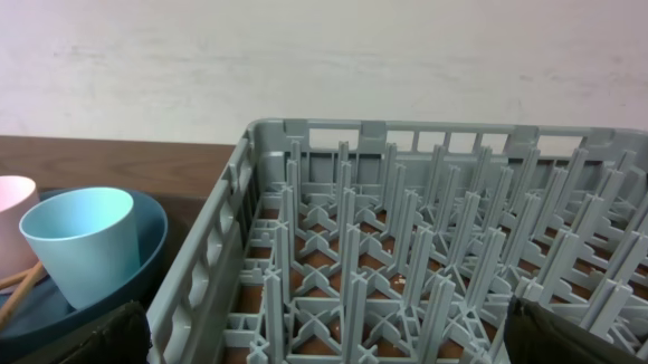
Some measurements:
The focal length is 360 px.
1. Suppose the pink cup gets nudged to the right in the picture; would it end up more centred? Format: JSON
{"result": "yes"}
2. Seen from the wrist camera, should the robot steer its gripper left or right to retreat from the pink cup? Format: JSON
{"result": "right"}
